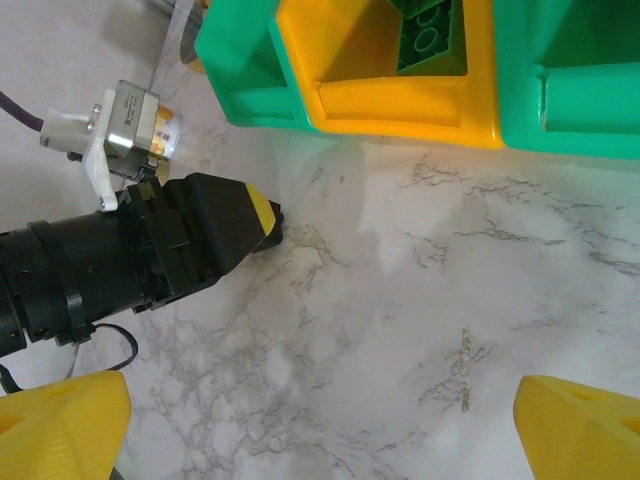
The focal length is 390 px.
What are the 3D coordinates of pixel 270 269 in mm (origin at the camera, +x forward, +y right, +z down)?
(289, -36, 19)

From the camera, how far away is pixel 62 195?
61.7 centimetres

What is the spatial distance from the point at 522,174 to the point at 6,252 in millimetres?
234

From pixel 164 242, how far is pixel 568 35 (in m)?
0.192

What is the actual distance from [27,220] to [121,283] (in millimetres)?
511

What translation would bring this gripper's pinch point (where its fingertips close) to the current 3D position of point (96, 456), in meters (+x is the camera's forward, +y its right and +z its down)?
(-0.011, -0.048, 0.009)

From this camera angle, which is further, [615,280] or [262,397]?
[262,397]

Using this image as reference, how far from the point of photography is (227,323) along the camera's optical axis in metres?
0.311

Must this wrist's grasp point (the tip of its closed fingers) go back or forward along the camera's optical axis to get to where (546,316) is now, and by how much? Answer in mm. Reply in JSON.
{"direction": "forward", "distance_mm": 59}

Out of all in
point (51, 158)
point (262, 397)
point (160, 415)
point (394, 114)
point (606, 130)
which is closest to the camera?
point (606, 130)

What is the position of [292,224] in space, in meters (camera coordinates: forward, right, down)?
(0.284, -0.020, -0.013)

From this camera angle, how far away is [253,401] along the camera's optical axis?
0.264m

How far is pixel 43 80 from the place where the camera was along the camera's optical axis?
0.609 metres

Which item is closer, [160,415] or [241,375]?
[241,375]

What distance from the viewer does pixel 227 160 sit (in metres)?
0.385

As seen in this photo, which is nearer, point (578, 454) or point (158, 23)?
point (578, 454)

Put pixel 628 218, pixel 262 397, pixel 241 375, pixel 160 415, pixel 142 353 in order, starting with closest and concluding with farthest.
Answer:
pixel 628 218 < pixel 262 397 < pixel 241 375 < pixel 160 415 < pixel 142 353

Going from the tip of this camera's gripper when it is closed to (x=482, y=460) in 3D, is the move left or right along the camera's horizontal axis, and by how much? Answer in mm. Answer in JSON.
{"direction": "right", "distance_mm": 64}

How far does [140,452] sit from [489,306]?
0.345 meters

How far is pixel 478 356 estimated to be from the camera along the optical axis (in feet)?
0.548

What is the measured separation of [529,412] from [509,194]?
0.370ft

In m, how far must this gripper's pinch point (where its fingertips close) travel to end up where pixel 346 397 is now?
0.127

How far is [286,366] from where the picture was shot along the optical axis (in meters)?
0.250

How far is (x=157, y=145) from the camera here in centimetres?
48.6

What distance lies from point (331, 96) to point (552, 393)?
0.575ft

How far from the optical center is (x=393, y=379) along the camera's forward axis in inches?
7.60

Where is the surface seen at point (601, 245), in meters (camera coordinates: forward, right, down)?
(0.146, 0.105, 0.001)
